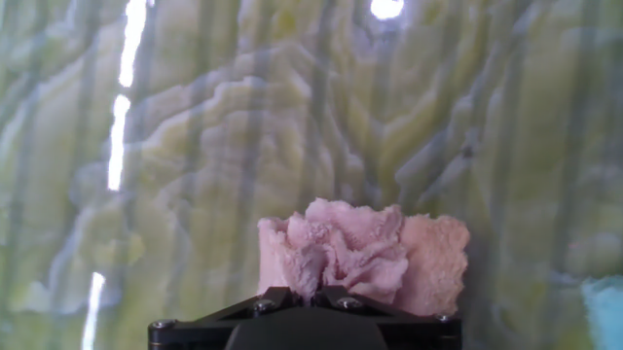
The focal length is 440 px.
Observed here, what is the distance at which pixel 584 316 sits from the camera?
0.27 m

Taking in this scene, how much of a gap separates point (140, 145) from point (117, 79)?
47mm

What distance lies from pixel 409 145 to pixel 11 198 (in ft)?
0.90

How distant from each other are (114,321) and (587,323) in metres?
0.30

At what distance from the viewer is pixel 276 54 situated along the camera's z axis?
11.24 inches

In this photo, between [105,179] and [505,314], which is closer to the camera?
[505,314]

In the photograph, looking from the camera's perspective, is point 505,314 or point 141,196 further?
point 141,196

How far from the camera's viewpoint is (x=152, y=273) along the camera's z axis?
294mm

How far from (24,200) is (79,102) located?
7.8 cm

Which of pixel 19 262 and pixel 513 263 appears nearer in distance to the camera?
pixel 513 263

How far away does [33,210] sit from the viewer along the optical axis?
0.996 feet

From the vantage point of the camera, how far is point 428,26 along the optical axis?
275 millimetres

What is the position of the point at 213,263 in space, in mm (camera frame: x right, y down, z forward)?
(-66, 61, 290)

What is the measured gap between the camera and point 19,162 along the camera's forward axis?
12.00 inches

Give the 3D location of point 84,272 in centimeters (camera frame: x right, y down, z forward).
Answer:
(-15.6, 6.9, 29.9)

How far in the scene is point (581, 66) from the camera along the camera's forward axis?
0.27 metres

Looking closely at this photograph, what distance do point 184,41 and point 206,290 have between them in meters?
0.17

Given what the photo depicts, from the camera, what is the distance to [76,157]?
0.30 metres

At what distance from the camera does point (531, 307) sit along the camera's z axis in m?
0.27

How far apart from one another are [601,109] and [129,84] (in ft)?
0.98

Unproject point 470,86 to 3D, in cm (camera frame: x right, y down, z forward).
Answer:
(9.6, -5.3, 27.2)
